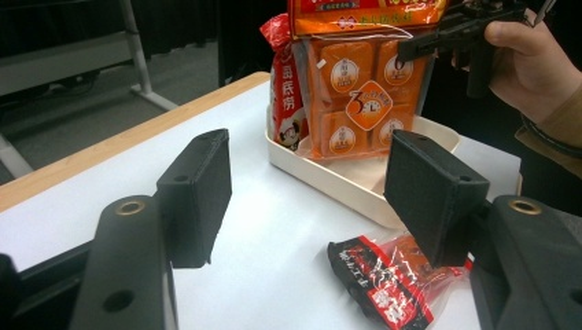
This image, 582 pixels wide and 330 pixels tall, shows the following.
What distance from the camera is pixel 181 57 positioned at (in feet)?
7.802

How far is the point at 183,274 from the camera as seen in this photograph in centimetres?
30.8

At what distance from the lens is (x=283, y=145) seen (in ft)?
1.359

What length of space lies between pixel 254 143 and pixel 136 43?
1516mm

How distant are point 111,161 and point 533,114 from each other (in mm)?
558

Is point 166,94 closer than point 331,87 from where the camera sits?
No

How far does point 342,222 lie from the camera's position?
1.239ft

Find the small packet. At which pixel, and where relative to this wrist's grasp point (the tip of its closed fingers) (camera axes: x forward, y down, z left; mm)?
(385, 279), offset (199, 123, -93)

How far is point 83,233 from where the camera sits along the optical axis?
1.099 feet

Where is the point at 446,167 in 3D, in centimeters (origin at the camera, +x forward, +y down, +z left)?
(8.2, 0.1, -4.3)

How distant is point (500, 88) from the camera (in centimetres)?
37.2

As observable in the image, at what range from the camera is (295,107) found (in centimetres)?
39.9

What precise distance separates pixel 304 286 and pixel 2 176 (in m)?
1.586

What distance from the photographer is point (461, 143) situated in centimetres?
53.9

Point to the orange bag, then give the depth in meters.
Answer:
[356,88], 0.343 meters

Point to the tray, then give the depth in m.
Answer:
(343,186), 0.369 m

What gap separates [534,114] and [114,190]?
1.744 ft

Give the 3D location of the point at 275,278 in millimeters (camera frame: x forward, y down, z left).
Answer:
(312, 119, 16)

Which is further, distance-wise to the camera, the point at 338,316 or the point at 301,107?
the point at 301,107

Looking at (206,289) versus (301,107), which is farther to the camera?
(301,107)
